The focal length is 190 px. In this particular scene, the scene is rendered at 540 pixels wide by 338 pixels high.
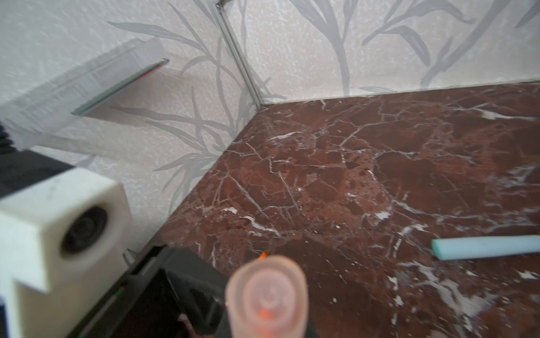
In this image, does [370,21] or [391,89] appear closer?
[370,21]

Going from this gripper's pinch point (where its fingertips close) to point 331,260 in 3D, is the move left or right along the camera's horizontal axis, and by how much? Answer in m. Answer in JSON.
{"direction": "right", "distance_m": 0.119}

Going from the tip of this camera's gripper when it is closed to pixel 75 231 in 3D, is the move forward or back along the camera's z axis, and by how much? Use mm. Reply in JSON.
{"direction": "back", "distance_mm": 26}

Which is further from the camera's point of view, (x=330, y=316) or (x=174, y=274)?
(x=330, y=316)

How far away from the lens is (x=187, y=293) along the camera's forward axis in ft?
0.402

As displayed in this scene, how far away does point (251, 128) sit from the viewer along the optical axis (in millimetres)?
756

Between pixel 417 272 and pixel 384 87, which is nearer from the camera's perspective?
pixel 417 272

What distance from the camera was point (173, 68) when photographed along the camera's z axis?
0.616 m

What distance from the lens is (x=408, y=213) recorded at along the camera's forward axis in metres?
0.322

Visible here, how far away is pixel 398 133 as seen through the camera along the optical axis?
43.6 cm

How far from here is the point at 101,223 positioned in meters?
0.078

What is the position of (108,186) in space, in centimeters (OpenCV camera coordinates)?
(-6.1, 0.6, 7.5)

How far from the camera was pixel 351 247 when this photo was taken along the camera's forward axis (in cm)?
32.6

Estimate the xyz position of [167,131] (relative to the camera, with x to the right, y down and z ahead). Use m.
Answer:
(-0.315, -0.120, 0.630)

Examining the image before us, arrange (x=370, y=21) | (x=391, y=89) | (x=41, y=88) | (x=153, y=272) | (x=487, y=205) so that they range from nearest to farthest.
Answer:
(x=153, y=272), (x=487, y=205), (x=41, y=88), (x=370, y=21), (x=391, y=89)

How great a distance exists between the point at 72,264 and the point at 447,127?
569 mm

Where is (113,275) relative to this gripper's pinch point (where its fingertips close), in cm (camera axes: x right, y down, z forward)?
(-8.9, 0.9, 2.0)

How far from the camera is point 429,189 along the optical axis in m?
0.332

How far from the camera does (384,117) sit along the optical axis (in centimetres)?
48.6

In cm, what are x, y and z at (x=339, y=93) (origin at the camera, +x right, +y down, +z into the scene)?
(26.9, -25.1, 66.4)

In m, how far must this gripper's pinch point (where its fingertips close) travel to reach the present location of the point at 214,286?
0.036

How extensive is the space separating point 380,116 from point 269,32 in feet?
1.472

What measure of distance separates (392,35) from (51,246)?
67.5 cm

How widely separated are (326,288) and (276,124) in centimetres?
51.7

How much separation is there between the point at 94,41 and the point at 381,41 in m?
0.733

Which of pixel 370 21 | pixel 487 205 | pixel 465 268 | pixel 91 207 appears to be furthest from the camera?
pixel 370 21

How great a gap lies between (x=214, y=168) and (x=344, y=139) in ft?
1.420
